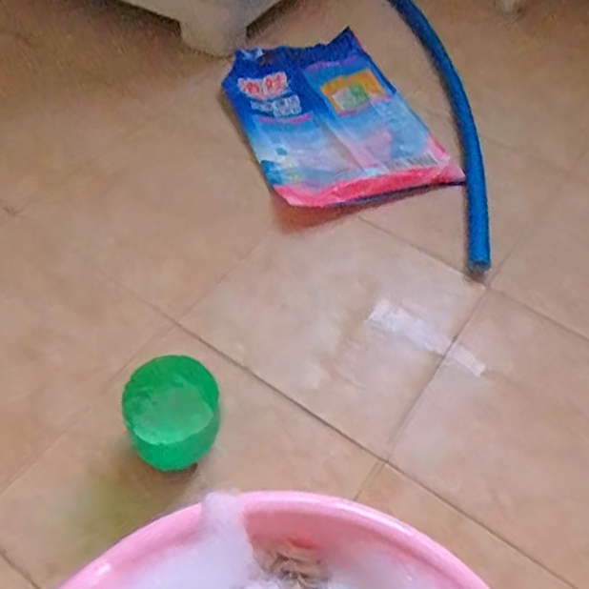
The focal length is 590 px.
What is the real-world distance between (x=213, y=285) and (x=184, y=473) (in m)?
0.248

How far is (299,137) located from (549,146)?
0.432 meters

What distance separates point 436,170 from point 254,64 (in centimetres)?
39.8

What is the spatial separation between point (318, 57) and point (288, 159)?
0.951ft

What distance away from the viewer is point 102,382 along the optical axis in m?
0.675

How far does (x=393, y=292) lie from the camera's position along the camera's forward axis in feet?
2.623

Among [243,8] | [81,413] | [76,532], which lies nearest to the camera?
[76,532]

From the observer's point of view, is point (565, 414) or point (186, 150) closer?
point (565, 414)

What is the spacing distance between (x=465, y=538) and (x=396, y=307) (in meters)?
0.292

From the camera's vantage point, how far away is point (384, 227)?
85.4 centimetres

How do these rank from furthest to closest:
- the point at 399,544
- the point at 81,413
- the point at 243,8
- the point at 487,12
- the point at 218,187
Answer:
1. the point at 487,12
2. the point at 243,8
3. the point at 218,187
4. the point at 81,413
5. the point at 399,544

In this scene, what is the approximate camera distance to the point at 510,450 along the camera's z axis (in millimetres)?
670

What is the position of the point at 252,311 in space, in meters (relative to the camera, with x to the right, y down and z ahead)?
(-0.054, 0.021, 0.755)

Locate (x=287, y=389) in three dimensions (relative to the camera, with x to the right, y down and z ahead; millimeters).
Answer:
(-9, 113, 706)

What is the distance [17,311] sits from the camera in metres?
0.742

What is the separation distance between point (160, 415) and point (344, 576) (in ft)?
0.729

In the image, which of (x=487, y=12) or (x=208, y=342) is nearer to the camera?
(x=208, y=342)

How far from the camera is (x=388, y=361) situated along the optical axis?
72.4cm

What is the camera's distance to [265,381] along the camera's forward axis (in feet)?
2.349

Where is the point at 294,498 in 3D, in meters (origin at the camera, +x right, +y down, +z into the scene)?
(0.000, 0.159, 0.460)

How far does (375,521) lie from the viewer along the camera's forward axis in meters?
0.451

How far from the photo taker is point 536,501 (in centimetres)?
64.9

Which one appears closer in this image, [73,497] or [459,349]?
[73,497]
